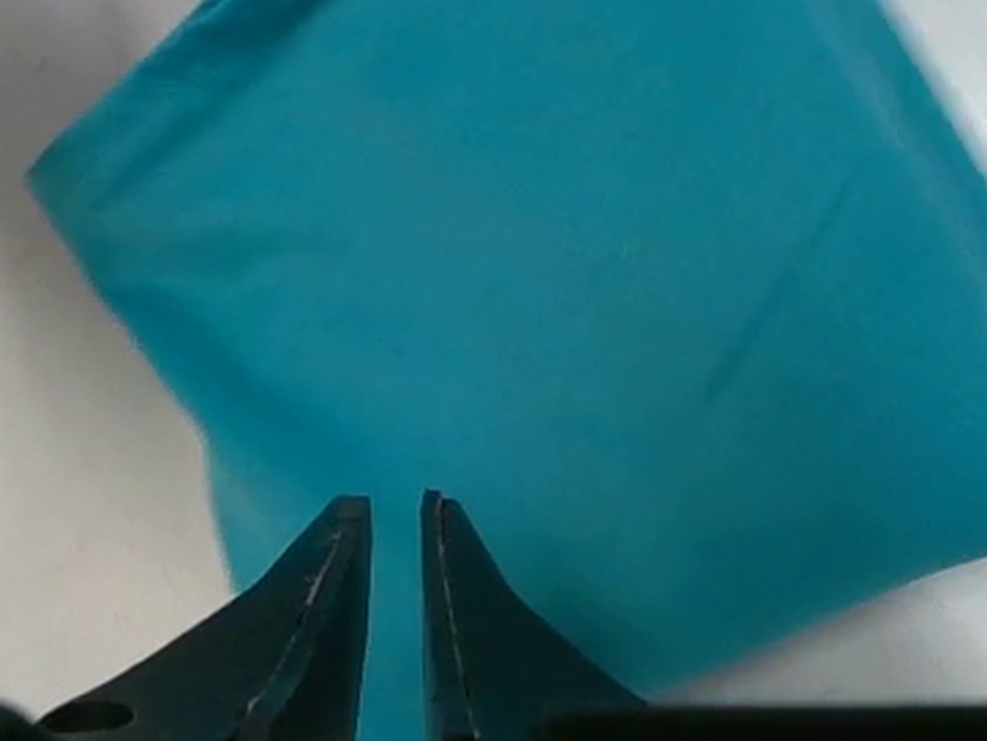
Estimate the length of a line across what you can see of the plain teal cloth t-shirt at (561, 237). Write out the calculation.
Physical size ~ 18.0 cm
Endpoints: (209, 440), (901, 42)
Apparent size = sqrt((901 - 209)**2 + (440 - 42)**2) = 798 px
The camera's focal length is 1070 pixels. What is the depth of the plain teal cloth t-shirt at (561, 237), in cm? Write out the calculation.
Depth = focal length * physical size / apparent size = 1070 * 18.0 / 798 = 24.1 cm
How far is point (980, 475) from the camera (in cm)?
19.3
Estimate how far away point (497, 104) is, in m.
0.235
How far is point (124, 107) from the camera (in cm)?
27.3
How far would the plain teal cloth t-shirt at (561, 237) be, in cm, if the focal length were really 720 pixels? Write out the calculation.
Depth = focal length * physical size / apparent size = 720 * 18.0 / 798 = 16.2 cm
